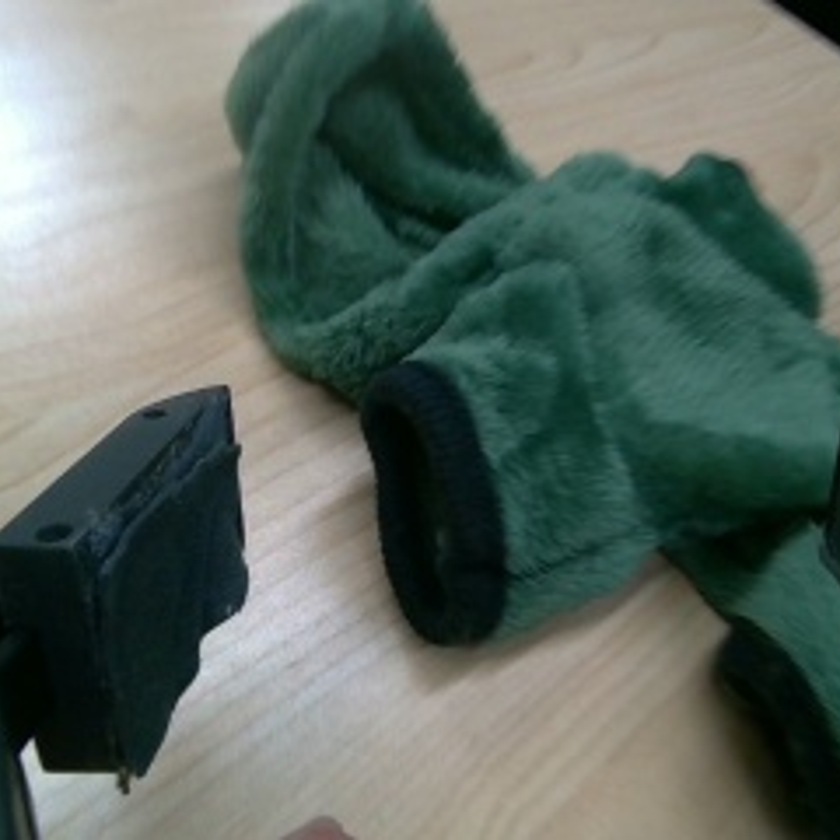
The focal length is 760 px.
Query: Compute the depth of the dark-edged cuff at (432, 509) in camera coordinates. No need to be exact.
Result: around 15 cm
